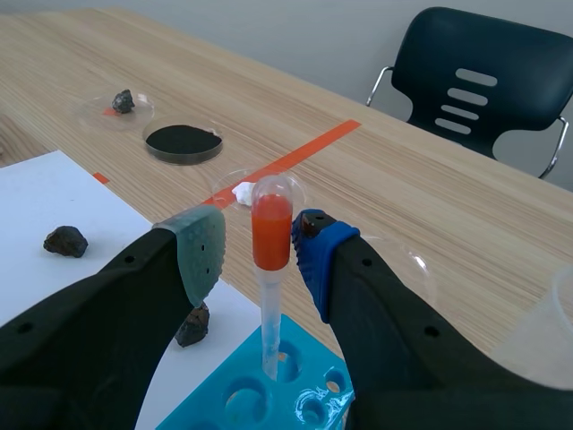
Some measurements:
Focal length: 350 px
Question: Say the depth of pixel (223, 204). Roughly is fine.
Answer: about 13 inches

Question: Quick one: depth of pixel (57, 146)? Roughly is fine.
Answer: about 14 inches

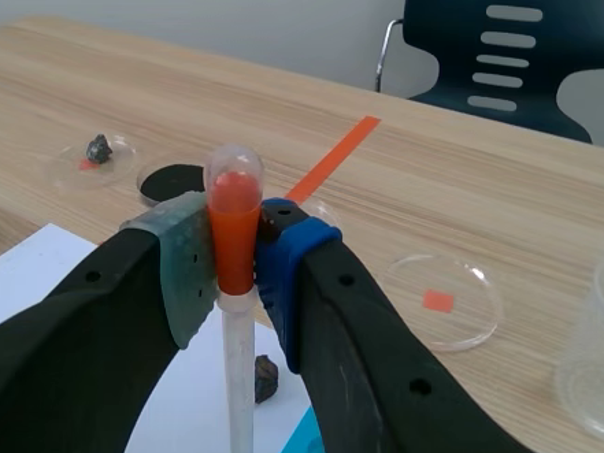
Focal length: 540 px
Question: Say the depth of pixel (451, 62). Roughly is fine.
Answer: about 47 inches

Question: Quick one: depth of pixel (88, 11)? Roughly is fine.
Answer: about 50 inches

